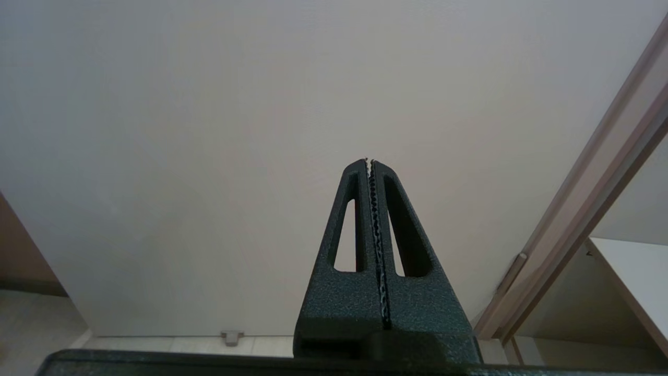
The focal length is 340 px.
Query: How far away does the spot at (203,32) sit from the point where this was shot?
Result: Approximately 393 millimeters.
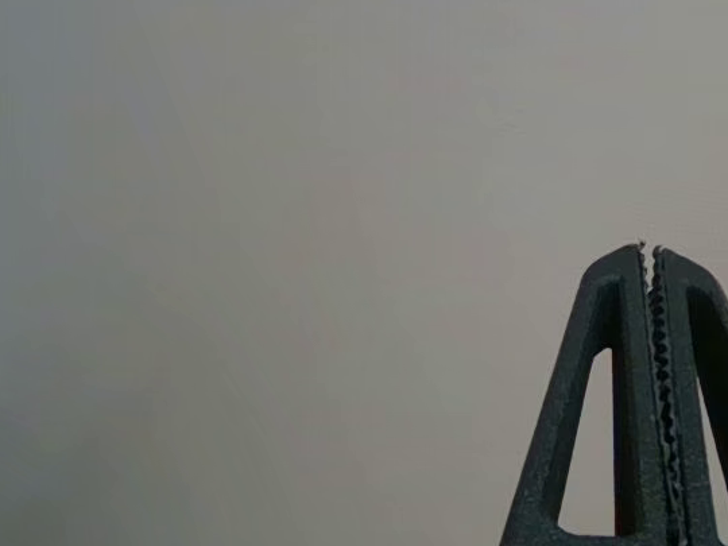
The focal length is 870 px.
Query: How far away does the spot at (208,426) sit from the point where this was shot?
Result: Approximately 628 millimeters.
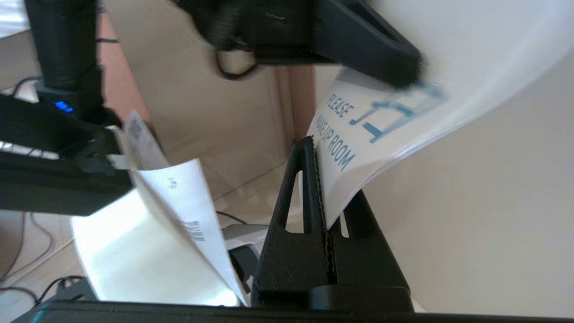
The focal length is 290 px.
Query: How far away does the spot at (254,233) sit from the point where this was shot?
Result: Approximately 784 millimeters.
